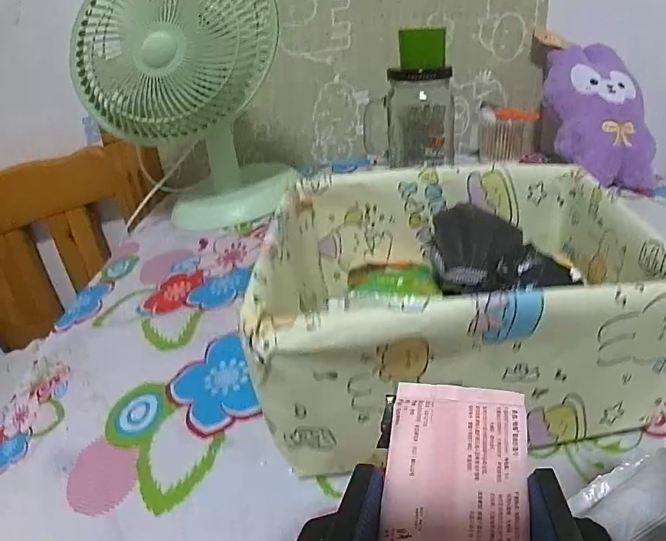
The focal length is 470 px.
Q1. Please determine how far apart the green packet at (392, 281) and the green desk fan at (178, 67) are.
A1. 30.4 cm

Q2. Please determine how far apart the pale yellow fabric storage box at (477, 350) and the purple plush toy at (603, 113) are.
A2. 46.0 cm

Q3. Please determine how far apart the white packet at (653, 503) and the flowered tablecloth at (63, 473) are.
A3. 31.5 cm

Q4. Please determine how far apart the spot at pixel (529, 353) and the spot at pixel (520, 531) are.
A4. 8.8 cm

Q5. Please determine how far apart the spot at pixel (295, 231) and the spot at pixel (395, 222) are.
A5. 6.9 cm

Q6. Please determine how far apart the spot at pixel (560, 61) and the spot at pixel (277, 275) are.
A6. 50.8 cm

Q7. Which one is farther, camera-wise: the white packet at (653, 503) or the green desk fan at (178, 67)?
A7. The green desk fan

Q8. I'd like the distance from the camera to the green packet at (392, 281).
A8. 26.0 cm

